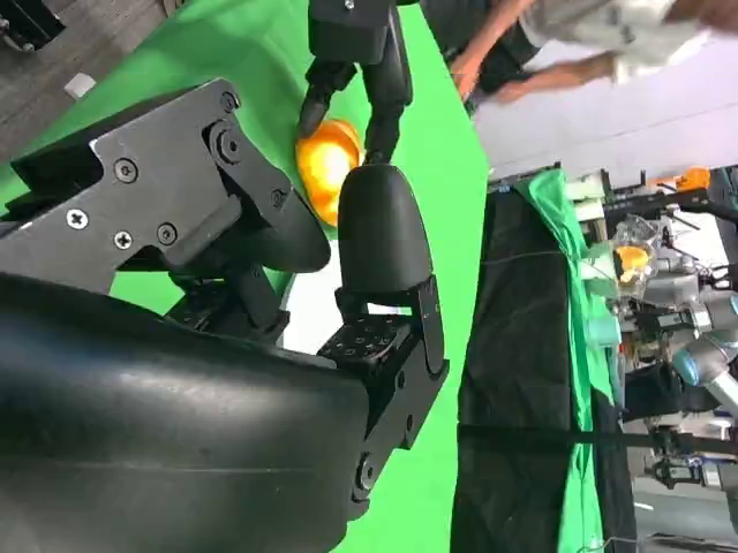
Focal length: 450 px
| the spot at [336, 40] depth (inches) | 12 |
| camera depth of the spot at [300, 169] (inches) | 15 |
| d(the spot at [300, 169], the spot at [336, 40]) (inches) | 5 |
